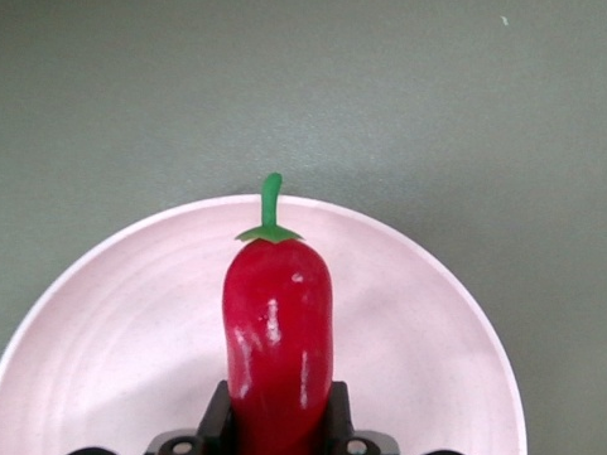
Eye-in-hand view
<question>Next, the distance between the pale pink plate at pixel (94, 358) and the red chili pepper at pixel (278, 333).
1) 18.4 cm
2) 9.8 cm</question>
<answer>2</answer>
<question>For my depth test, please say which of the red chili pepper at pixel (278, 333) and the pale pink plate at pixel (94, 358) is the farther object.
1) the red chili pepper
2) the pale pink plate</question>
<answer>2</answer>
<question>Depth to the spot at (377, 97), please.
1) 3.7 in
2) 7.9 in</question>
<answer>2</answer>
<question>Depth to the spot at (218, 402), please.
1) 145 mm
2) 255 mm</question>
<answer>1</answer>
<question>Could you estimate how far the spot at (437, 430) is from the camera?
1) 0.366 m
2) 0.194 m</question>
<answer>2</answer>
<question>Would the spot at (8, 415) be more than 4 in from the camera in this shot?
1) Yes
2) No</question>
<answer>1</answer>
